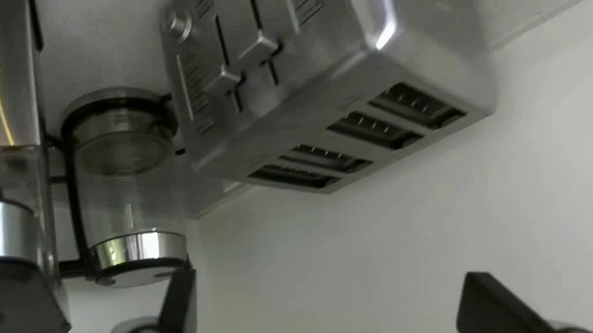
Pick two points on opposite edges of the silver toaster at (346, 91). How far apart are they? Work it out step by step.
Real size: about 37.1 cm
Opposite edges: (173, 91), (496, 91)
Size in the image = 496 - 173 = 323 px
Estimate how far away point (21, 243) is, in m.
0.234
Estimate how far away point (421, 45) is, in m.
0.421
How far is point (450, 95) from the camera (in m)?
0.493
